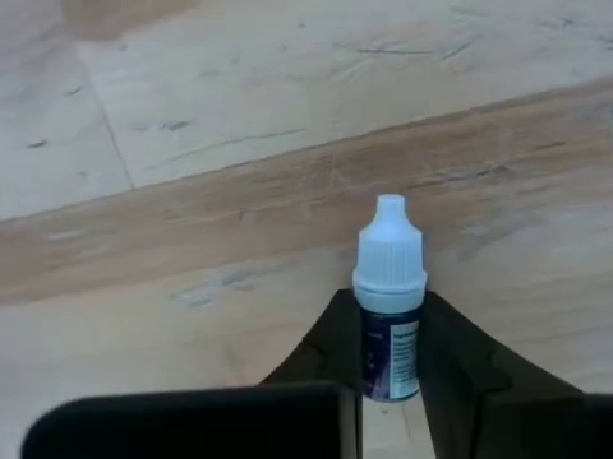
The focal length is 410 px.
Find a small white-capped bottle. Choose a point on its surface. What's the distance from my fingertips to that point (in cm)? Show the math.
Where the fingertips would meet: pixel (389, 305), depth ≈ 11.0 cm
Small white-capped bottle: pixel (388, 273), depth ≈ 9.1 cm
Forward = object depth - fingertip depth = 9.1 - 11.0 = -1.9 cm
Right of the fingertips ≈ -0.2 cm
Down from the fingertips ≈ -1.0 cm
Straight-line distance = √(forward² + right² + down²) = √((-1.9)² + (-0.2)² + (-1.0)²) = 2.2 cm
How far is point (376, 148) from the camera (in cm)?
9.1
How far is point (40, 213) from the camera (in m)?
0.110
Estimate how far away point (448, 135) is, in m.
0.088
